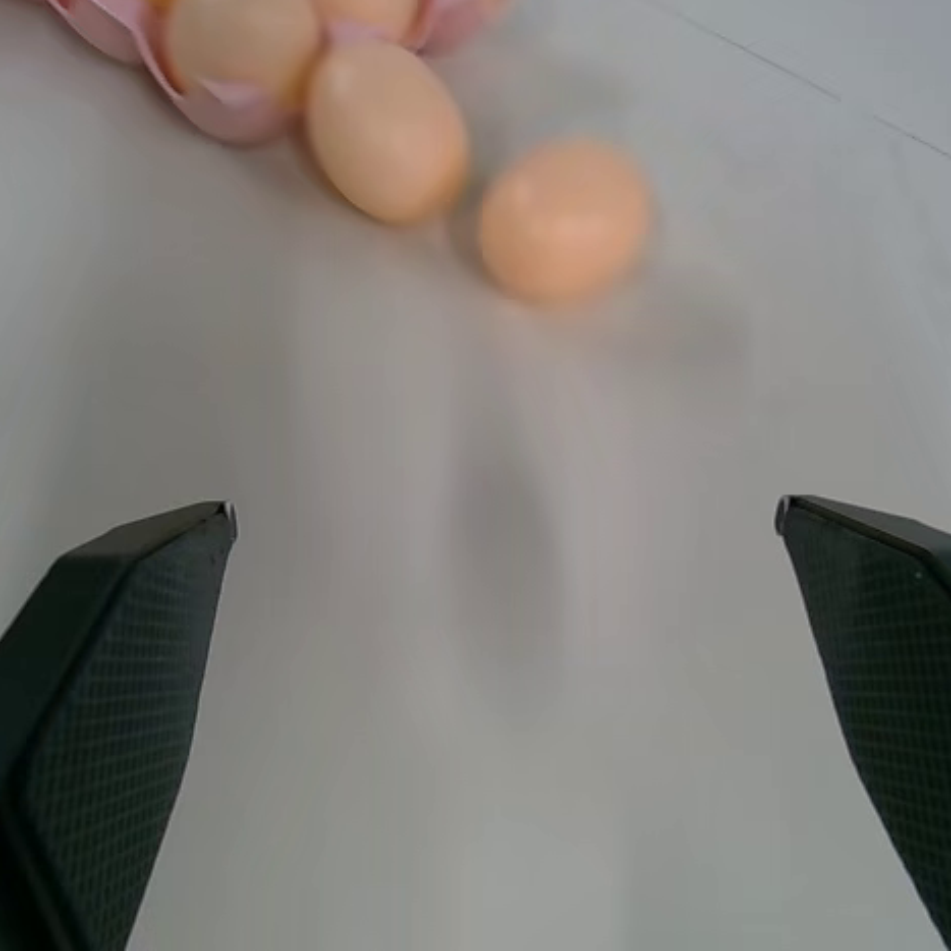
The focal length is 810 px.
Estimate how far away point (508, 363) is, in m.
0.219
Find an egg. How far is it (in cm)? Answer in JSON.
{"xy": [385, 125], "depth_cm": 20.7}
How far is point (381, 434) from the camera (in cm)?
19.7
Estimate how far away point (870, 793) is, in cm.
8.1
